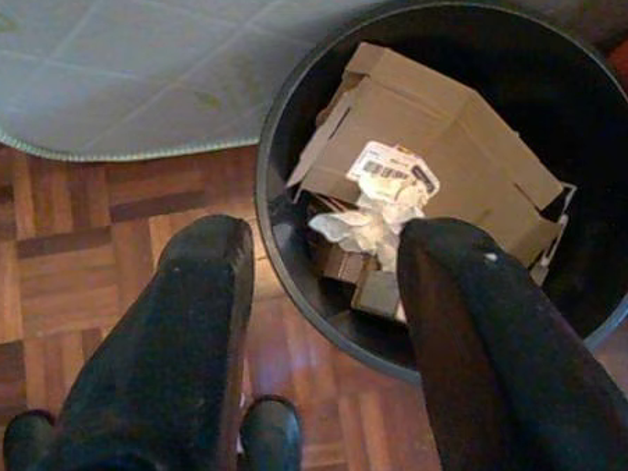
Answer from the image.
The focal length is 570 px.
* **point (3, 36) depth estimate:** 38 cm.
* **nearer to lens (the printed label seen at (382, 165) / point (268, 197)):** Point (268, 197).
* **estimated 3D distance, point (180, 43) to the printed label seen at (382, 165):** 22 cm.
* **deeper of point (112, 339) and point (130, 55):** Point (130, 55).
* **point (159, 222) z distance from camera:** 70 cm.
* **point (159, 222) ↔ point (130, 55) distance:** 30 cm.
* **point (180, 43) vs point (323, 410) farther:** Point (323, 410).
